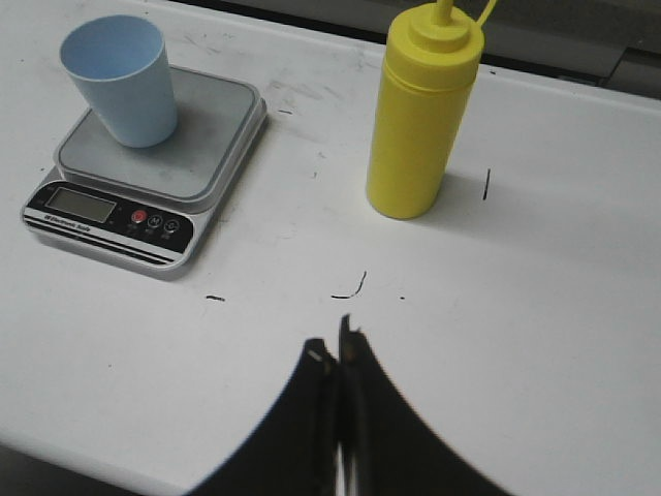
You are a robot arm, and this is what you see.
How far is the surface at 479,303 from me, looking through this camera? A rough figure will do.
The camera is 40 centimetres from the surface at 479,303.
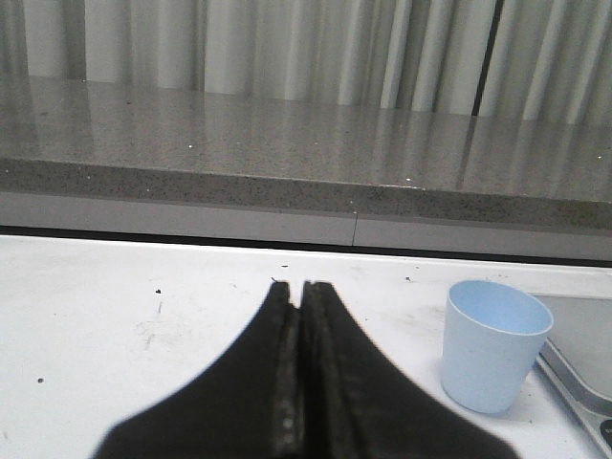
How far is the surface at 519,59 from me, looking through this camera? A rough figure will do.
The camera is 102 centimetres from the surface at 519,59.
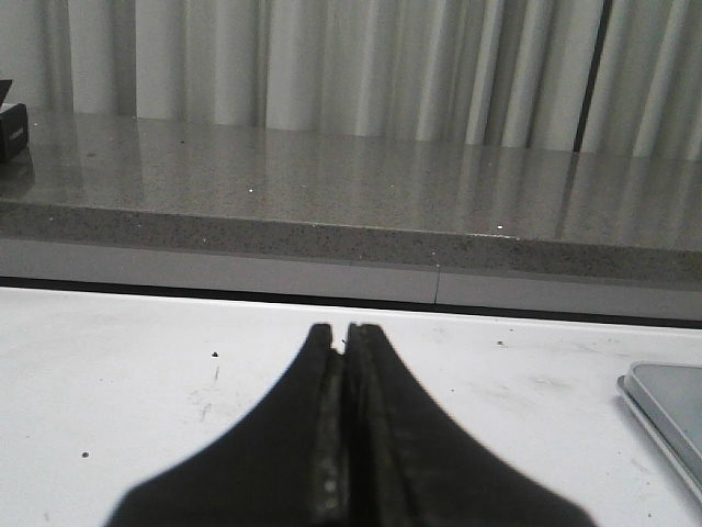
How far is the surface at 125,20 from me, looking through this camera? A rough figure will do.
The camera is 102 centimetres from the surface at 125,20.
